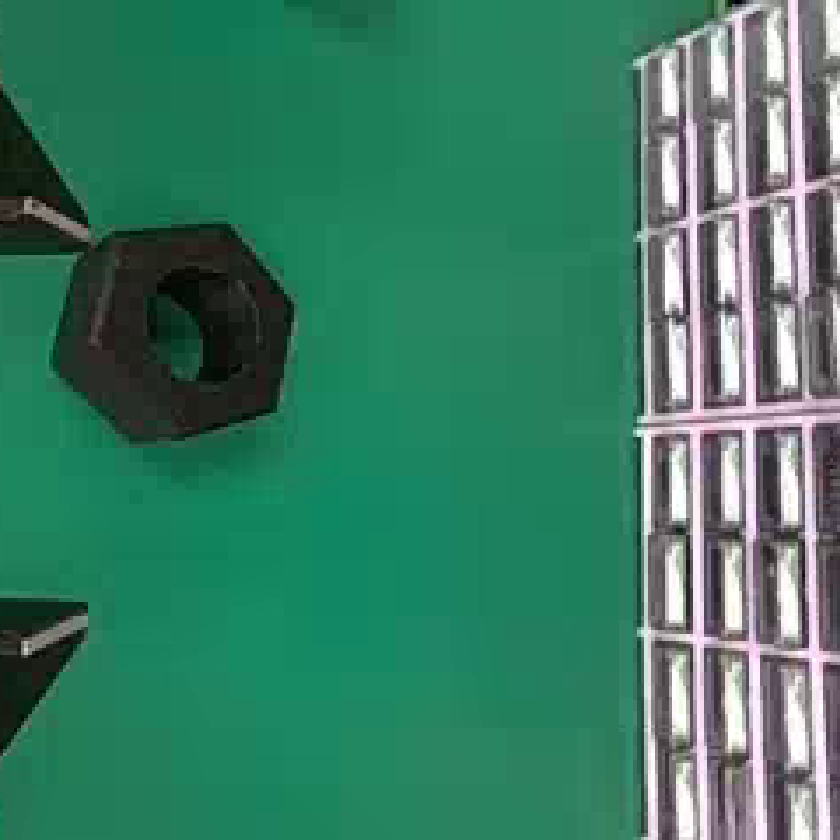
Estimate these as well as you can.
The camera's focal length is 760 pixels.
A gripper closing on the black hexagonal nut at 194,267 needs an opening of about 9.8 centimetres.
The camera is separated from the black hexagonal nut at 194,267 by 31.1 centimetres.
